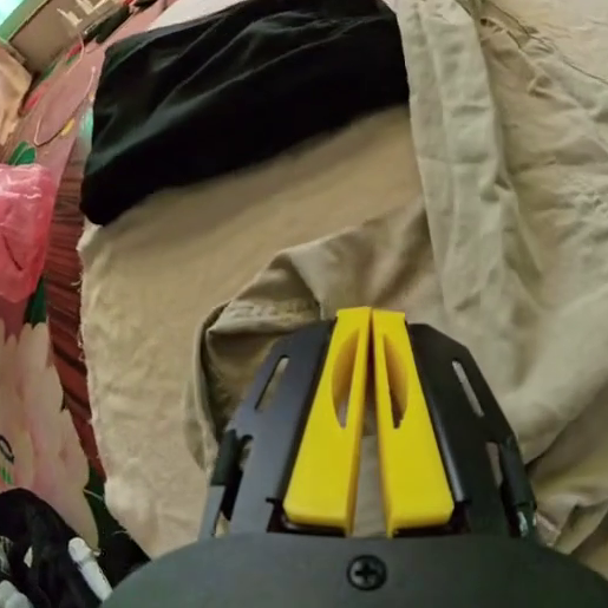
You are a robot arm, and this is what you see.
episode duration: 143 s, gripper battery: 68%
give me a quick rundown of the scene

A gripper points at a pile of khaki or beige fabric, with a folded dark cloth lying near the top. On the left there's a patterned surface with large pale flowers, plus some pink plastic. A few dark and white items sit in the bottom left corner.

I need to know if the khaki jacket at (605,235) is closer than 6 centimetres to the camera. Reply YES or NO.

NO

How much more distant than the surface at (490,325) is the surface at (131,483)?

It's 9.3 centimetres deeper.

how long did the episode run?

143 s

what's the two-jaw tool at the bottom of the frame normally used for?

It's a gripper, used for grasping and picking up objects.

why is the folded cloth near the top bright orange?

It isn't orange, that folded cloth is black.

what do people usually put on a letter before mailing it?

a postage stamp

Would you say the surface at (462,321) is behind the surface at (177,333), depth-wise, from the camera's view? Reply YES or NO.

NO

